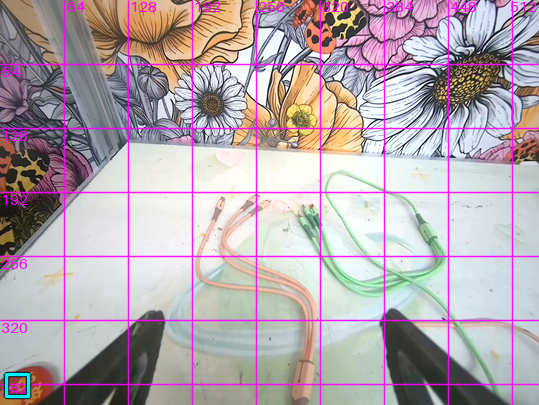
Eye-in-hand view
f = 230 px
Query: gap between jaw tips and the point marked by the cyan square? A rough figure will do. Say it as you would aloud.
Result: One hundred ninety-seven millimetres
